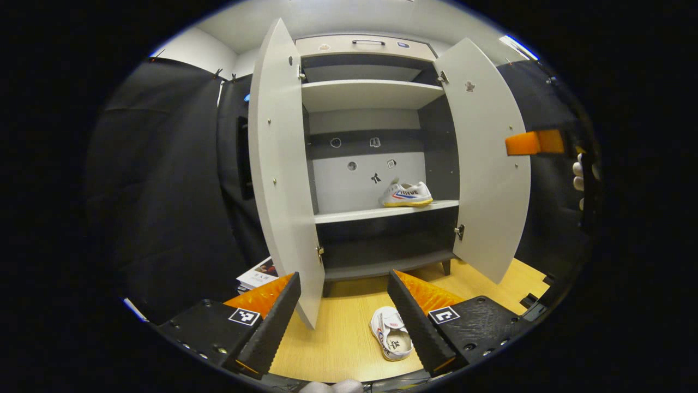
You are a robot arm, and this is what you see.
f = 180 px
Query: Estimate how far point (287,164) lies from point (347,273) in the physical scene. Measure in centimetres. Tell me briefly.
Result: approx 37.8 centimeters
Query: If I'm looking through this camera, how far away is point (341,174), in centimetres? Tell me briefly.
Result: Roughly 64.9 centimeters from the viewpoint.
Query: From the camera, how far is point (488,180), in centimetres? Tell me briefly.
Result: Roughly 31.4 centimeters.
